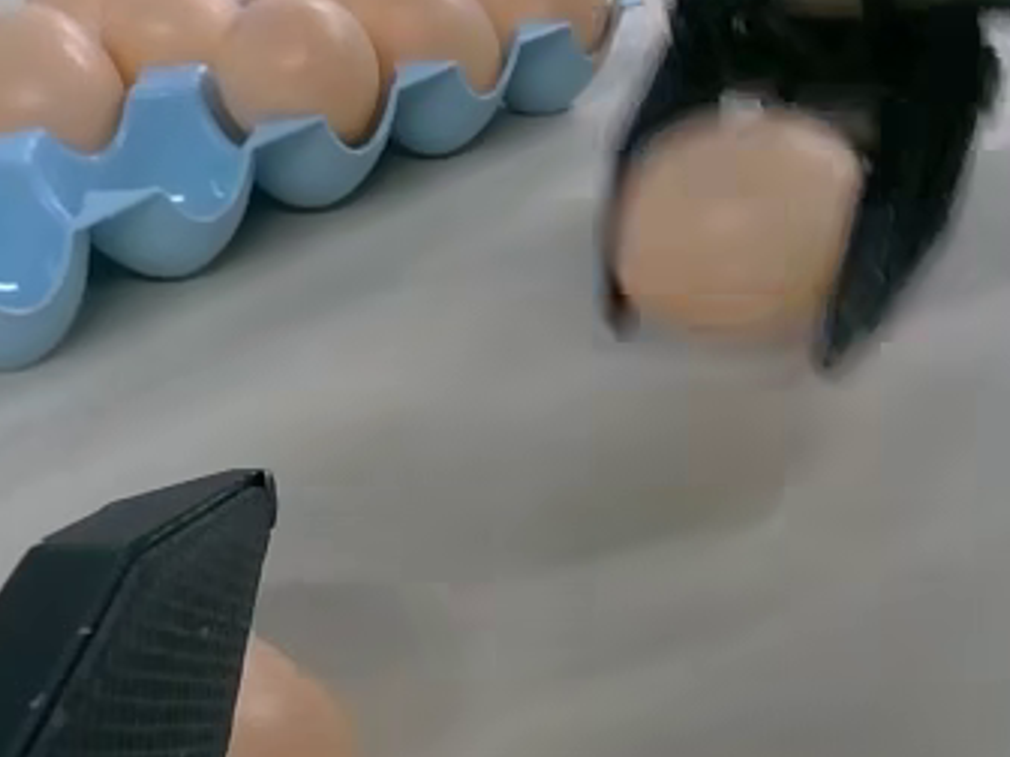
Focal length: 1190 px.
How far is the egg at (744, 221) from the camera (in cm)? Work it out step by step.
Actual size ≈ 3.8 cm
Endpoints: (622, 208), (846, 233)
Size in the image = √((846 - 622)² + (233 - 208)²) = 225 px
Depth = focal length × actual size / size in the image = 1190 × 3.8 / 225 = 20.1 cm
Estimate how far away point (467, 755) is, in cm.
16.2
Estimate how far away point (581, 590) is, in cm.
18.9
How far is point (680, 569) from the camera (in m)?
0.192
